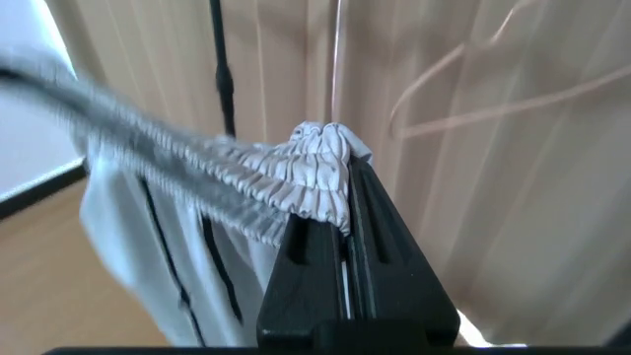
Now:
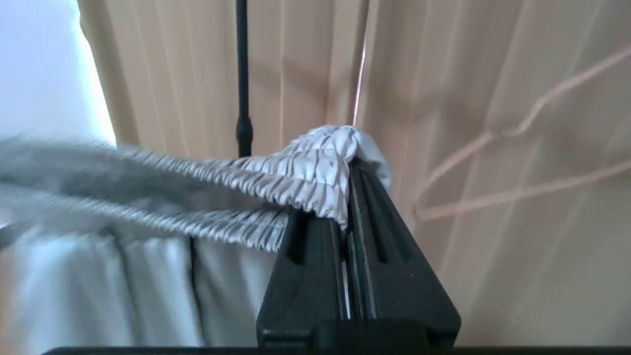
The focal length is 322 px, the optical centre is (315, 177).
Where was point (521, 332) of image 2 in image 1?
[503, 257]
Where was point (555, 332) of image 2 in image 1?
[534, 254]
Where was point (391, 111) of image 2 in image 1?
[372, 52]
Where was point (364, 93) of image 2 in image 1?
[343, 34]
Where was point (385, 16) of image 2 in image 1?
out of view
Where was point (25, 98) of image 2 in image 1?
out of view
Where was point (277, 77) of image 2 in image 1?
[253, 25]
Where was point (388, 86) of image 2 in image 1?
[367, 24]
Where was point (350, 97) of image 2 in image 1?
[329, 40]
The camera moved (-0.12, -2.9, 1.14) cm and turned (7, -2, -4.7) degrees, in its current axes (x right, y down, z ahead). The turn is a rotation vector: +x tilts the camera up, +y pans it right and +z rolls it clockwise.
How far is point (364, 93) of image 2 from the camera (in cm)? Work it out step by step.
In image 1: (343, 34)
Lens distortion: small
Corrected for the turn = (343, 34) rotated by (-7, 2, 4.7) degrees = (362, 81)
Parallax in y = 81 − 93 = -12 px
Pixels from centre = 81 − 177 = -96 px
Depth = (focal length × move down − pixels from centre × move ahead) / parallax = (322 × (-2.9) − (-96) × 1.14) / (-12) = (-933.8 − (-109.44)) / (-12) = -824.36 / (-12) = 68.7 cm
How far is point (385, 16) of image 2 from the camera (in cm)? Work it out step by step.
In image 1: out of view, so can't triangulate
Estimated depth ≈ 60.0 cm
